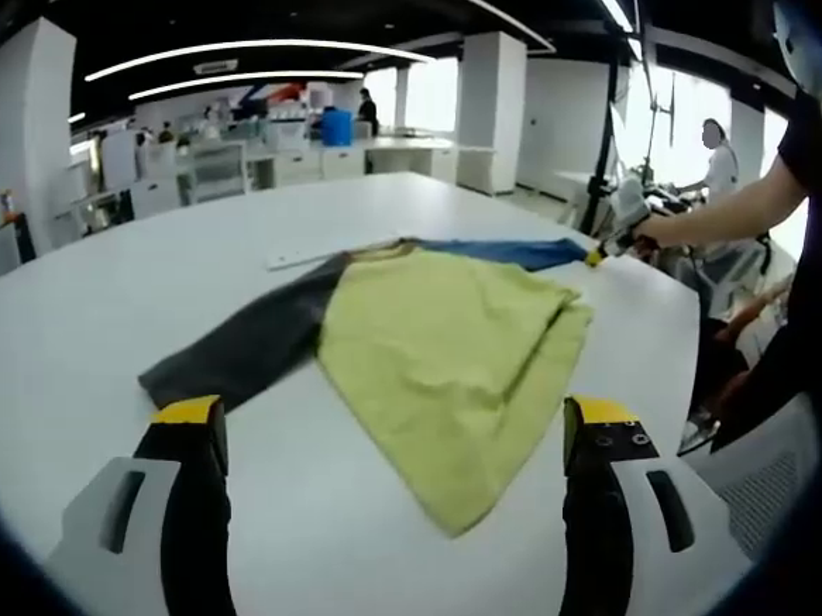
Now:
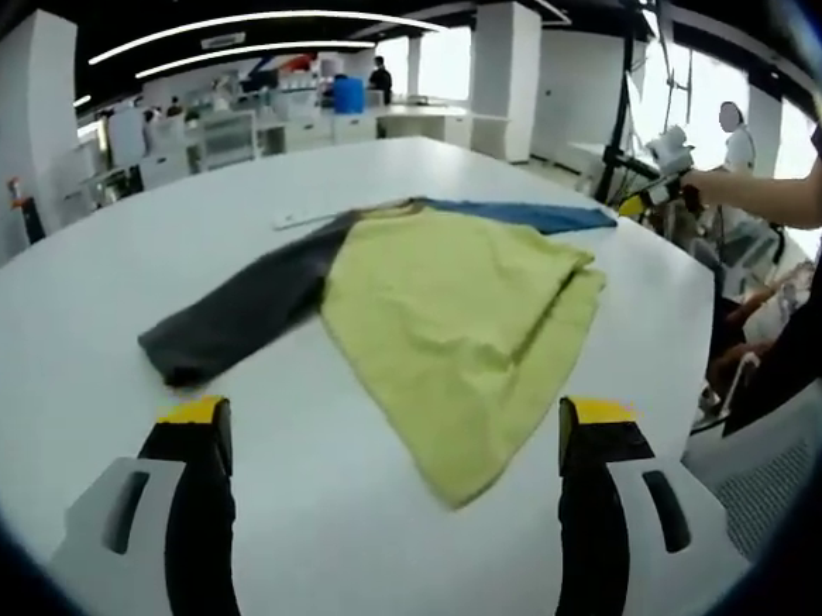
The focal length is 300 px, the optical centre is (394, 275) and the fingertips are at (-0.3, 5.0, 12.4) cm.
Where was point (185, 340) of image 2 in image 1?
[185, 381]
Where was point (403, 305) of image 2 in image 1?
[397, 349]
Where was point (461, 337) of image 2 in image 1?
[453, 380]
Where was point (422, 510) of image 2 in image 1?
[420, 539]
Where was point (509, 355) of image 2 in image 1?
[499, 395]
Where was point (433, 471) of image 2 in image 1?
[430, 503]
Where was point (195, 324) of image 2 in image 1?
[194, 366]
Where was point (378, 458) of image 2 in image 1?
[376, 493]
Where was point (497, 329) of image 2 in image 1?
[486, 370]
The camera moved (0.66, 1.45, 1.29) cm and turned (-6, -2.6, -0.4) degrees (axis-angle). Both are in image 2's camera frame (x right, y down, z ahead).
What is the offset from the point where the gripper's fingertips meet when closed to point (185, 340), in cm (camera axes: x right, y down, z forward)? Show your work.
Same point in image 1: (185, 381)
Lens distortion: too large to triangulate
Depth ≈ 23.6 cm
Right of the camera ≈ -20.5 cm
Down from the camera ≈ 6.4 cm
Offset = (right, down, depth) - fingertips = (-20.5, 6.4, 23.6) - (-0.3, 5.0, 12.4) = (-20.2, 1.4, 11.2) cm
Between the fingers? no
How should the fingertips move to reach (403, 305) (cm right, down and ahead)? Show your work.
Same point in image 1: (397, 349)
Lens distortion: too large to triangulate
Depth ≈ 30.3 cm
Right of the camera = (x - centre x) * depth / focal length = (403 - 394) * 30.3 / 300 = 0.9 cm
Down from the camera = (y - centre y) * depth / focal length = (305 - 275) * 30.3 / 300 = 3.0 cm
Offset = (right, down, depth) - fingertips = (0.9, 3.0, 30.3) - (-0.3, 5.0, 12.4) = (1.2, -2.0, 17.9) cm
Between the fingers? no
